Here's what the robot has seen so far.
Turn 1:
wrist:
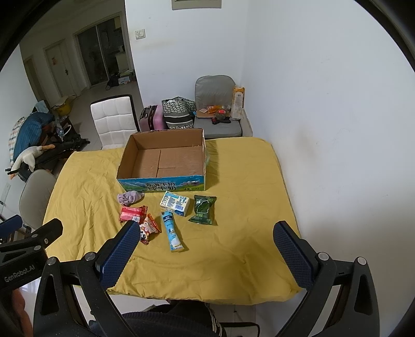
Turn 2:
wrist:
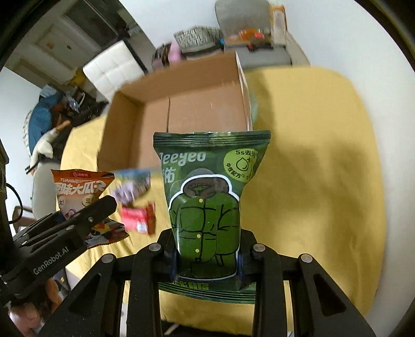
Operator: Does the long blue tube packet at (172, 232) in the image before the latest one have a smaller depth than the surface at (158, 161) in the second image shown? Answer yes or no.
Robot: no
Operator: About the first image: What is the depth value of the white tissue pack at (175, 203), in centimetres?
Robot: approximately 53.1 cm
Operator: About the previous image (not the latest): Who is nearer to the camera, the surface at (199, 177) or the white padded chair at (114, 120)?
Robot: the surface at (199, 177)
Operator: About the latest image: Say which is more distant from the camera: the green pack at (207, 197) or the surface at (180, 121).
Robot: the surface at (180, 121)
